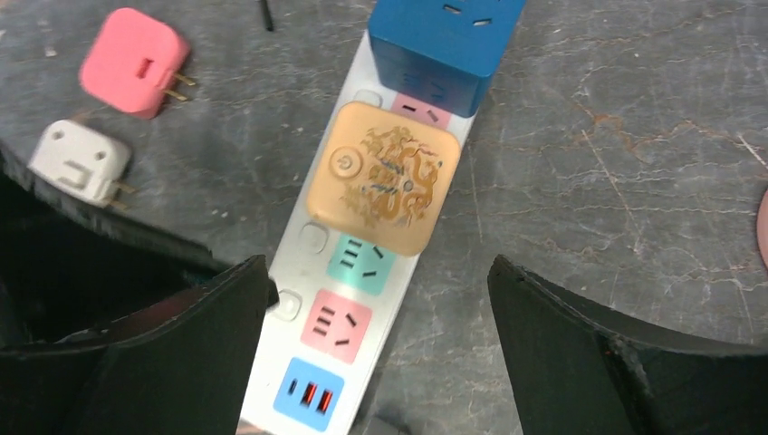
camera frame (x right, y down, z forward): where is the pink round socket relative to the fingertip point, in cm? (22.3, -2.5, 7.6)
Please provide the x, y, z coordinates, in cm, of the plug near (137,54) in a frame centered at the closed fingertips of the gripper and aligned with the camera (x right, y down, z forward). (-16.3, -12.7, 11.2)
